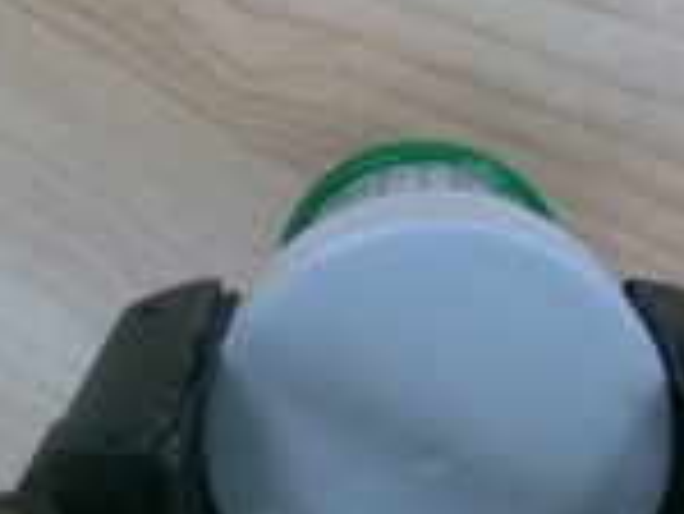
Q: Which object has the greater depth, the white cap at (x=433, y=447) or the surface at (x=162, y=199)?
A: The surface at (x=162, y=199)
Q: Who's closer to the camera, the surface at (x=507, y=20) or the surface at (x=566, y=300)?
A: The surface at (x=566, y=300)
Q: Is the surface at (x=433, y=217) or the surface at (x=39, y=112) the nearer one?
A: The surface at (x=433, y=217)
